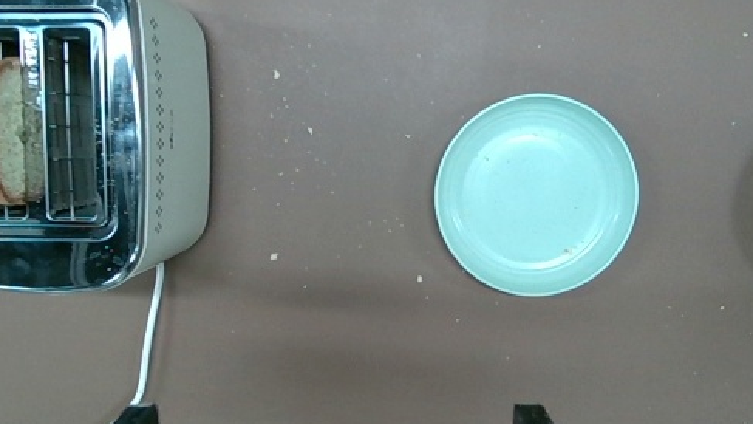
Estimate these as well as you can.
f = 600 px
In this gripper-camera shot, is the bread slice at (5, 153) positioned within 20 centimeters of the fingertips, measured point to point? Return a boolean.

false

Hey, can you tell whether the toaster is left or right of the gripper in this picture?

left

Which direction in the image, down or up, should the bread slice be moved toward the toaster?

up

